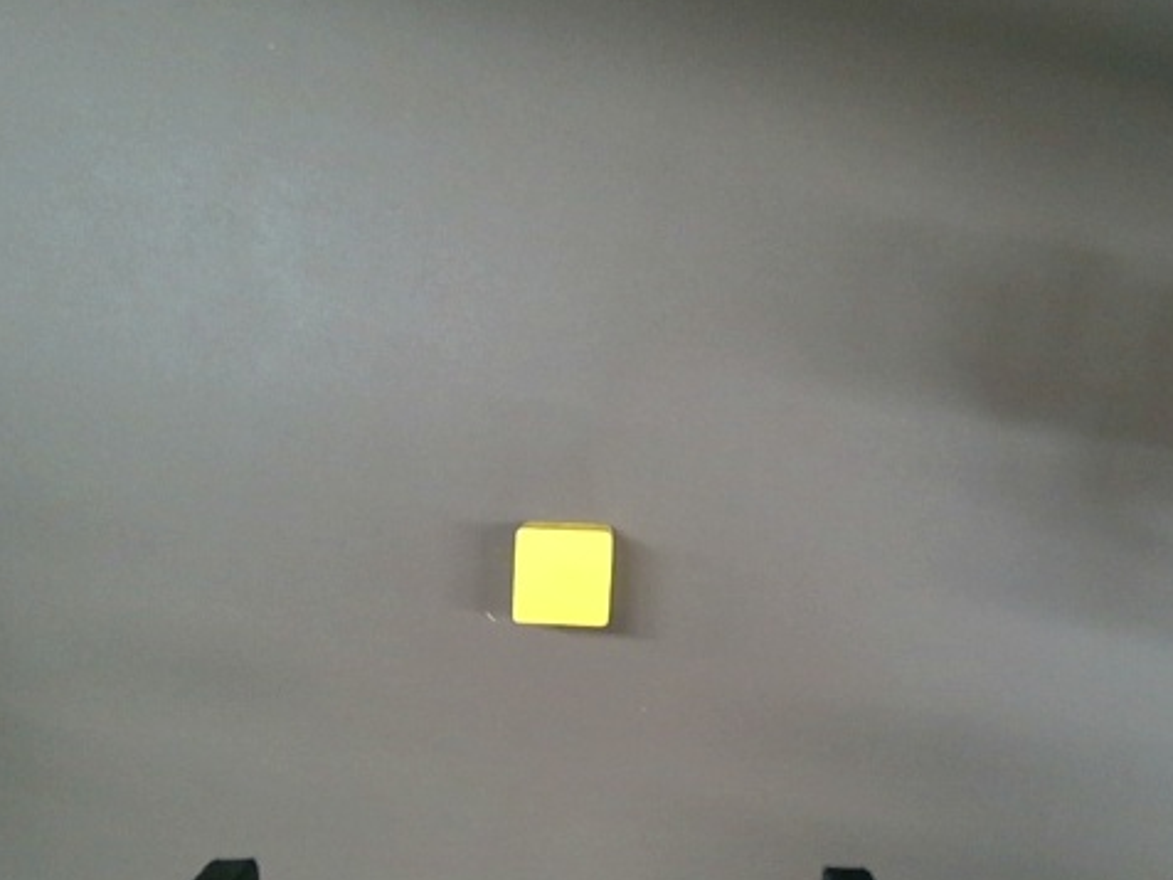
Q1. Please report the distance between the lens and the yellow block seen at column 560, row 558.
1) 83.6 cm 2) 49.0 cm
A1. 2)

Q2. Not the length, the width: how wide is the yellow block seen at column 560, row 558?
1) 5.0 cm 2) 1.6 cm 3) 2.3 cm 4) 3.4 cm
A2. 1)

